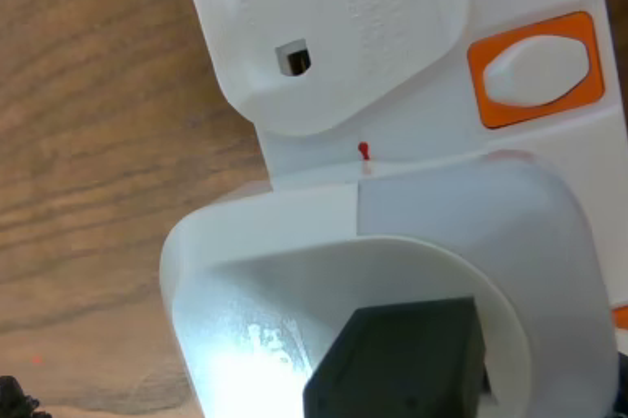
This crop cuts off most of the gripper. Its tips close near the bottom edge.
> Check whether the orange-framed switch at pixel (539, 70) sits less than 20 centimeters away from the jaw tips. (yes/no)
yes
